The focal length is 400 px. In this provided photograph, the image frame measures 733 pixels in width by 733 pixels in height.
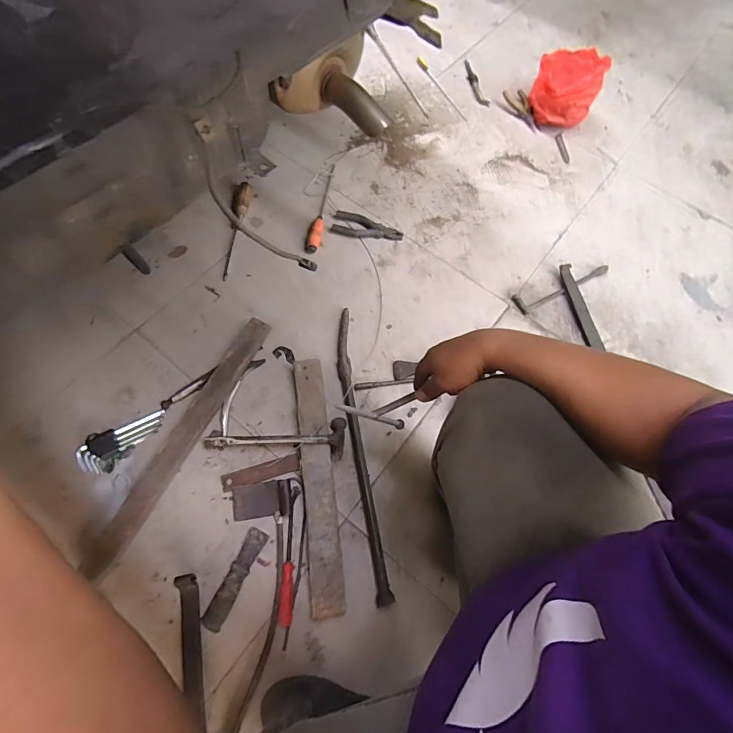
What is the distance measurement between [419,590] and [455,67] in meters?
1.409

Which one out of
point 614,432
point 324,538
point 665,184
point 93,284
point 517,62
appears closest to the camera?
point 614,432

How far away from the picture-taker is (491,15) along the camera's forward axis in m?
1.281

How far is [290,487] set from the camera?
743 millimetres

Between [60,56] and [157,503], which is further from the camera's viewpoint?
[157,503]

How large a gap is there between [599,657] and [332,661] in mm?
575

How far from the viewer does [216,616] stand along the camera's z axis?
66.4 cm

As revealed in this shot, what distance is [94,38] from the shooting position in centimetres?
23.4

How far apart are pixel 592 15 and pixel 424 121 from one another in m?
0.788

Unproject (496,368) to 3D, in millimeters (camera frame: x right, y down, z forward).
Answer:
(148, 1, 458)

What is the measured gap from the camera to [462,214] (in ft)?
3.327

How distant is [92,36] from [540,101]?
1189 mm

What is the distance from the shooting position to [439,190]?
3.387 ft

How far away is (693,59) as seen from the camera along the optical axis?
48.49 inches

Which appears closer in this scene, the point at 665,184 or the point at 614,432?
the point at 614,432

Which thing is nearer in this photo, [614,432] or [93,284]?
[614,432]

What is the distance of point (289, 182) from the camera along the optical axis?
3.330ft

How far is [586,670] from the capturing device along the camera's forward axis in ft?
0.719

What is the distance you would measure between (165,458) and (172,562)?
0.587 feet

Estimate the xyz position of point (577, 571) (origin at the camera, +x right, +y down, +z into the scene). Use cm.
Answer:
(13.7, 13.3, 26.5)

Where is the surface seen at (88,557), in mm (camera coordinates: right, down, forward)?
(-466, 319, 667)

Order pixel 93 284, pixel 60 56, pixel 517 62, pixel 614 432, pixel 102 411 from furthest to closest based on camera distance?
pixel 517 62, pixel 93 284, pixel 102 411, pixel 614 432, pixel 60 56

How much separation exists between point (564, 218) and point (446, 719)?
1.066 meters
